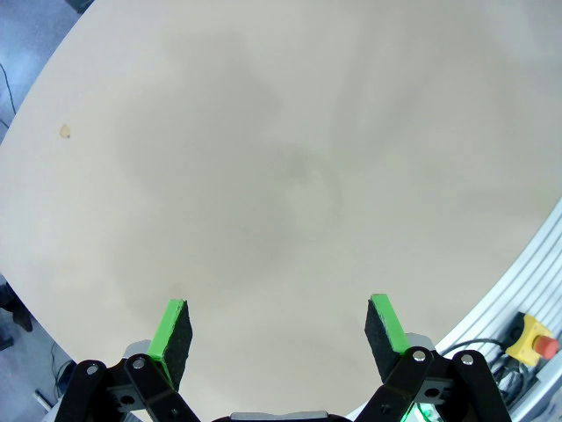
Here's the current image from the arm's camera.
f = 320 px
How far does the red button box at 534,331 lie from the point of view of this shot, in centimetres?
40.0 centimetres, roughly.
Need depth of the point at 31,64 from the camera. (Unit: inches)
It's about 44.1 inches away.
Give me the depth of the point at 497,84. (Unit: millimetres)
Estimated at 278 millimetres.
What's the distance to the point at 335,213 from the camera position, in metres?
About 0.310 metres from the camera.
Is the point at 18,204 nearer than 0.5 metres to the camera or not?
Yes.
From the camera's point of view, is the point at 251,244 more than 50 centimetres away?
No.
